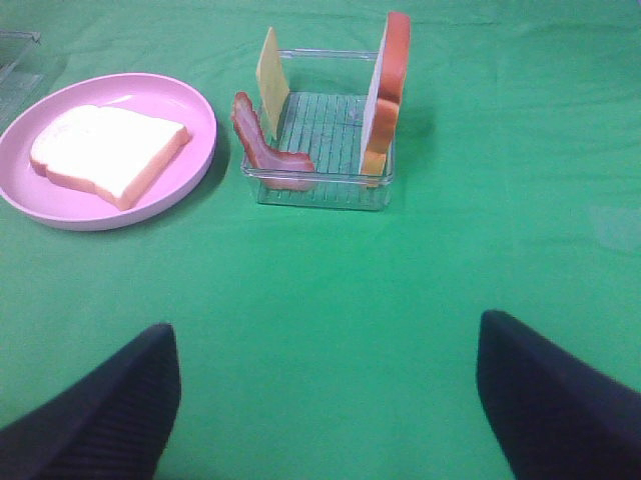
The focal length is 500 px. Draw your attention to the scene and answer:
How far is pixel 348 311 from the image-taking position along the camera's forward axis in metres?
0.393

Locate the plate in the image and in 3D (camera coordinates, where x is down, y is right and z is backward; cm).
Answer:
[190, 150], at (-7.2, -13.0, -50.4)

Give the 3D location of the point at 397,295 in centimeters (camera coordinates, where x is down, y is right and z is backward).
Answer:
(5.9, 6.2, -40.2)

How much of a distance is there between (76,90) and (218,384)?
36.5 cm

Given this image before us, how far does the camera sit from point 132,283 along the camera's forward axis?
41.2 cm

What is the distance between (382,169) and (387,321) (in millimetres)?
136

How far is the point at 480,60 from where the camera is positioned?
0.607 m

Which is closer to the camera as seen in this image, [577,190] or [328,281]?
[328,281]

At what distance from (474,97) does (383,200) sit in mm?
199

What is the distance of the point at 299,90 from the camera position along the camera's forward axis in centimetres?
57.3

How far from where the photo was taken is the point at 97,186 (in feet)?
1.480

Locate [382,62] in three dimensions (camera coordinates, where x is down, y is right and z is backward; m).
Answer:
(-0.123, 0.047, -0.386)

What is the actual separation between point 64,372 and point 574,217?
0.435 meters

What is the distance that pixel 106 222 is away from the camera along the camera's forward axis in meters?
0.427

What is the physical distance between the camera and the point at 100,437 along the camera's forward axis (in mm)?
80

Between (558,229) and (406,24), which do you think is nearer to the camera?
(406,24)

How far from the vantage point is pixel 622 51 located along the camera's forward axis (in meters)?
0.615
